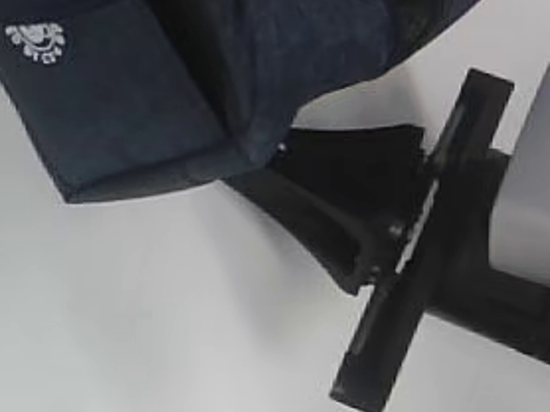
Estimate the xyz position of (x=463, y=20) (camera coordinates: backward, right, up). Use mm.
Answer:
(-444, 82, 81)

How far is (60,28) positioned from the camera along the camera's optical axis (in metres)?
0.269

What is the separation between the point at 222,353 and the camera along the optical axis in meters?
0.379

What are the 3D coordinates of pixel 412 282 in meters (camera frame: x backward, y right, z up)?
(-0.296, 0.041, -0.023)

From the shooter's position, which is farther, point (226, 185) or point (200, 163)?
point (226, 185)

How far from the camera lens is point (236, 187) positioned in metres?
0.365

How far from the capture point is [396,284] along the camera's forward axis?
297 mm

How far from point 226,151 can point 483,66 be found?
22.7 cm

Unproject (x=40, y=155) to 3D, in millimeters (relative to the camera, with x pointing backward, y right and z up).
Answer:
(-340, -83, 18)

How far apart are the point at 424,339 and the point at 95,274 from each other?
152 millimetres

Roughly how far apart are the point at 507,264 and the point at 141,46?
11.7cm

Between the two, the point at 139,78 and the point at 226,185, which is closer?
the point at 139,78

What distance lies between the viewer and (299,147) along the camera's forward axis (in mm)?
344

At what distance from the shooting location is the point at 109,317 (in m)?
0.358

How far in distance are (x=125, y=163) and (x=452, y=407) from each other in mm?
213

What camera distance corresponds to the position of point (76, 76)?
0.912 feet

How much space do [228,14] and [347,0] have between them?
0.098ft

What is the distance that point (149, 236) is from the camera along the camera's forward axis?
367 mm

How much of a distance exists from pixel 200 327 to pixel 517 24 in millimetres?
205

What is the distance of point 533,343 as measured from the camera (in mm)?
297
